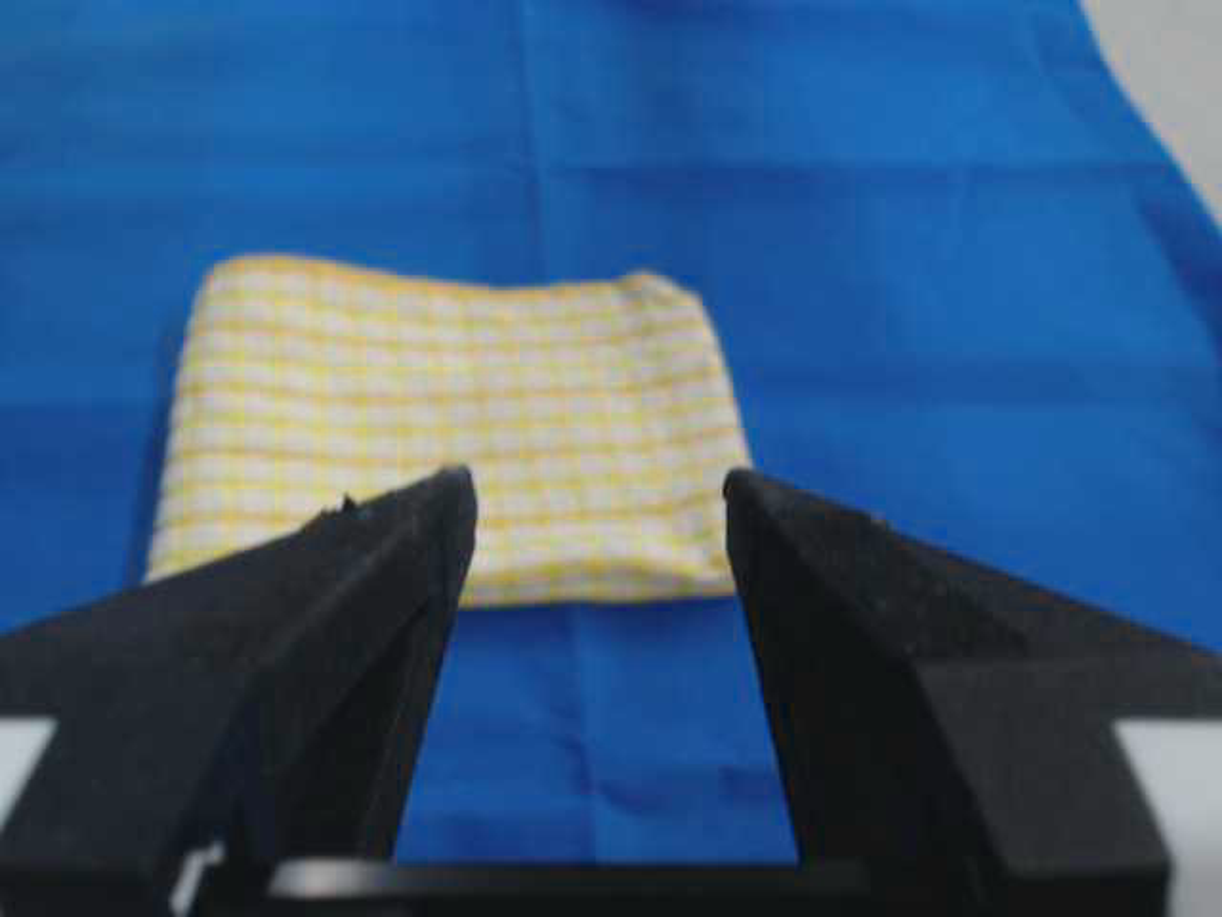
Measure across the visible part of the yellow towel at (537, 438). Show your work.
Actual span ≈ 18.7 cm
Endpoints: (173, 421), (745, 448)
Span in the image = √((745 − 173)² + (448 − 421)²) = 573 px
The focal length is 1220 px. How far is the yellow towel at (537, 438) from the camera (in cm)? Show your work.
Depth = focal length × actual span / span in the image = 1220 × 18.7 / 573 = 39.8 cm
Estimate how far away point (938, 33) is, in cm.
61.3
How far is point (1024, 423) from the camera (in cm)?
44.1
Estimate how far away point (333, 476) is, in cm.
38.9
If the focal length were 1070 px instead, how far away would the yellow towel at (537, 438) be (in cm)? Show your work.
Depth = focal length × actual span / span in the image = 1070 × 18.7 / 573 = 34.9 cm
